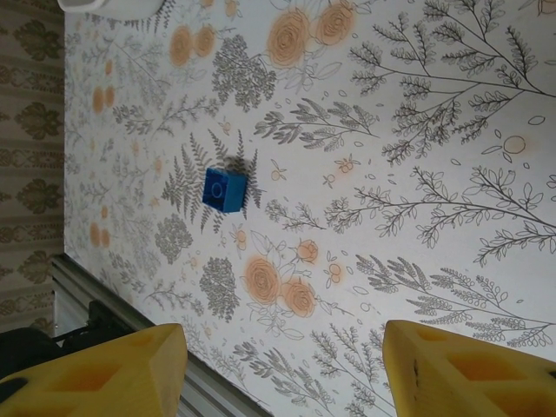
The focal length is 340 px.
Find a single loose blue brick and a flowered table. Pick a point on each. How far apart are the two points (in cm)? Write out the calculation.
Single loose blue brick: pixel (225, 190), depth ≈ 28.6 cm
Flowered table: pixel (417, 130), depth ≈ 19.8 cm
Gap across the image ≈ 13.0 cm
Depth gap = 28.6 - 19.8 = 8.8 cm
Total distance = √(gap across the image² + depth gap²) = √(13.0² + 8.8²) = 15.7 cm
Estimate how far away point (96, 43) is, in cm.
48.4
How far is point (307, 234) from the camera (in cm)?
25.5
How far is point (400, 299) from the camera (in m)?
0.210
